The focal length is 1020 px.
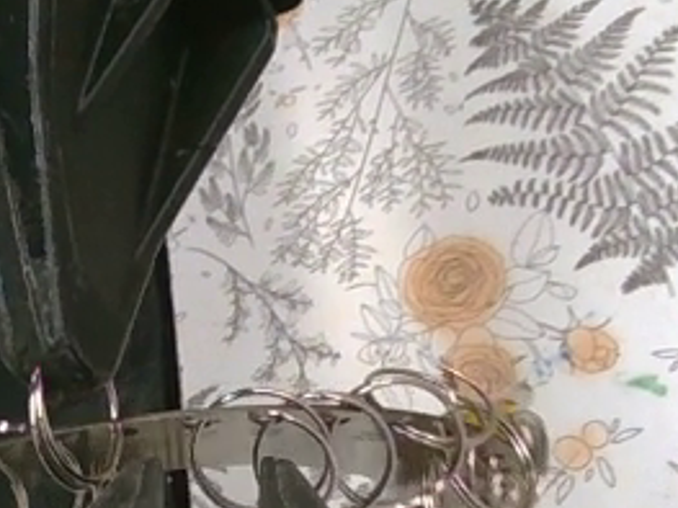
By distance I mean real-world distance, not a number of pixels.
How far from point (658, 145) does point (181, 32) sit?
268mm

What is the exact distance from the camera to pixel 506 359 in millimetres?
374

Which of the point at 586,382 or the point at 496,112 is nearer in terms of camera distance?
the point at 586,382

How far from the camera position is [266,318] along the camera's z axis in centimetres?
40.7

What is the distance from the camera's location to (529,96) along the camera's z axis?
1.402ft

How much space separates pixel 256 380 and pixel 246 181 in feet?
0.310

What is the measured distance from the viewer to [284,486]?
12.7 cm

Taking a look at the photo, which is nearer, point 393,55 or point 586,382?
point 586,382

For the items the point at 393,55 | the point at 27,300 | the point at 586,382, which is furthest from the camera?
the point at 393,55

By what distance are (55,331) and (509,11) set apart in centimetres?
35.5

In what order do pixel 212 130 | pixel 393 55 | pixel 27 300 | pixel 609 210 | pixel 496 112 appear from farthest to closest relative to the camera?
pixel 393 55, pixel 496 112, pixel 609 210, pixel 212 130, pixel 27 300

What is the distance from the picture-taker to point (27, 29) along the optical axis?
133 millimetres

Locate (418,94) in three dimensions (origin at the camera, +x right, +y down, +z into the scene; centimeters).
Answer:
(3.2, -6.6, 44.3)

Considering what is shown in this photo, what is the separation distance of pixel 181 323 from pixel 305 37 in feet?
0.486

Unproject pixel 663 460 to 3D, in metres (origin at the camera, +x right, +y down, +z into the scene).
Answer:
(0.106, 0.069, 0.343)

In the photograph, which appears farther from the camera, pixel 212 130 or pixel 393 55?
pixel 393 55

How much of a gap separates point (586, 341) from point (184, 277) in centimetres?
16.4

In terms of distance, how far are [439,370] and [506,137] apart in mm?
102

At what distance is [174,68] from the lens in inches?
6.85

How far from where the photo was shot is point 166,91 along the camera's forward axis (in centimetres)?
17.0

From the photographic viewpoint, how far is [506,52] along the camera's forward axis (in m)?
0.441

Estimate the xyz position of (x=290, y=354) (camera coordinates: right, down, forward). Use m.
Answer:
(-0.020, 0.040, 0.397)

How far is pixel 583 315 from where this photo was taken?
1.231 ft
